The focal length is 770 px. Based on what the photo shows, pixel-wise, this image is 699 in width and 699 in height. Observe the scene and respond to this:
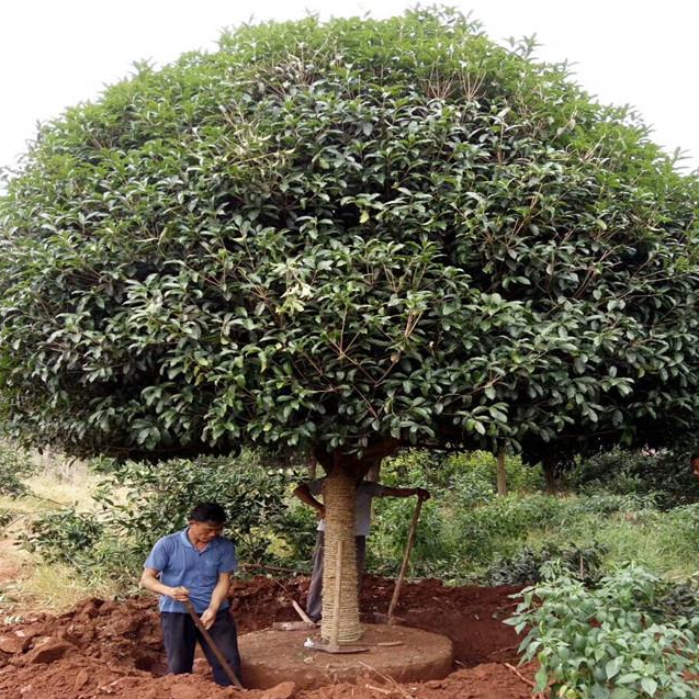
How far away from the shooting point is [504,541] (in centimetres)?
1171

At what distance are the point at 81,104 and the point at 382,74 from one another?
7.02ft

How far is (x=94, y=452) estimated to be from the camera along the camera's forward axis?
5.85 meters

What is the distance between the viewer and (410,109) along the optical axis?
181 inches

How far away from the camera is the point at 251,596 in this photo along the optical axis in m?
7.73

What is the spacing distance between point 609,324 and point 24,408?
13.0ft

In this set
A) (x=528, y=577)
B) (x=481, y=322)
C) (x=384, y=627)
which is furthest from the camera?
(x=528, y=577)

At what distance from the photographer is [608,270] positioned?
462 cm

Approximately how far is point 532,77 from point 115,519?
7.37 m

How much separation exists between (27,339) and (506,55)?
351 centimetres

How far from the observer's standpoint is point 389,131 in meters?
4.49

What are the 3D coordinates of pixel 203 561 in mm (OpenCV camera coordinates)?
(-1011, 1469, 5314)

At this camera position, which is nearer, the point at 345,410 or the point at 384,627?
the point at 345,410

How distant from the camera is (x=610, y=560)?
34.8ft

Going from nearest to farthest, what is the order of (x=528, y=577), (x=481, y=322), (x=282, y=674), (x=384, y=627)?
(x=481, y=322)
(x=282, y=674)
(x=384, y=627)
(x=528, y=577)

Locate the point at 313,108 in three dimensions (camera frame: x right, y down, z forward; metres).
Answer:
(-0.22, -1.46, 4.64)

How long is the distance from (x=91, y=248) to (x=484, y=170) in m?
2.33

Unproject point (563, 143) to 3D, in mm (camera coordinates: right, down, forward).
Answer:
(1369, -1319, 4883)

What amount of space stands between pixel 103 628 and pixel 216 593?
1.74 meters

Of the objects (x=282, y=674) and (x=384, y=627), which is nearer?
(x=282, y=674)

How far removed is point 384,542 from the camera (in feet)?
35.6

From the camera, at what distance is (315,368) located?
13.8 ft

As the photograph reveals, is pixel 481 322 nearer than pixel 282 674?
Yes
